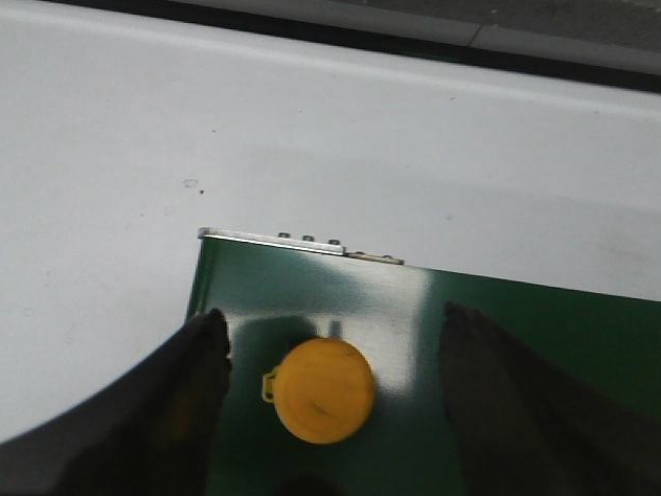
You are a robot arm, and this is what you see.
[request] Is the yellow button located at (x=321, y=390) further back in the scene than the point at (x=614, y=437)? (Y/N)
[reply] Y
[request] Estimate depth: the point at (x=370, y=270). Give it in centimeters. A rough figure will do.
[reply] roughly 28 centimeters
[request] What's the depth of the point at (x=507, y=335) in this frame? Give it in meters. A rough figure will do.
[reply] roughly 0.10 meters
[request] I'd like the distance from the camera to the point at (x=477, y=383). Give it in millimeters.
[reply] roughly 100 millimeters
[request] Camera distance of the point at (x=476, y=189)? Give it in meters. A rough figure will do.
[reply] roughly 0.37 meters
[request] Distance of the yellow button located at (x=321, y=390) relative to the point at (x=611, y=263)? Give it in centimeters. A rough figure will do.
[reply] roughly 26 centimeters
